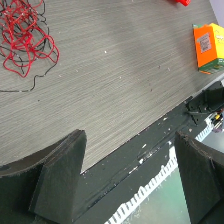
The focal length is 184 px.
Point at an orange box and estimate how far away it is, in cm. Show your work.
Pixel: (211, 47)
Edges: (209, 24), (215, 71)
Apparent size = sqrt((215 - 209)^2 + (71 - 24)^2) = 47 px
Physical size: about 14.0 cm
Depth = focal length * physical size / apparent size = 184 * 14.0 / 47 = 54.8 cm
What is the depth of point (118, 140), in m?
0.379
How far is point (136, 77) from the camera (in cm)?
42.8
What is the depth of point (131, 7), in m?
0.449
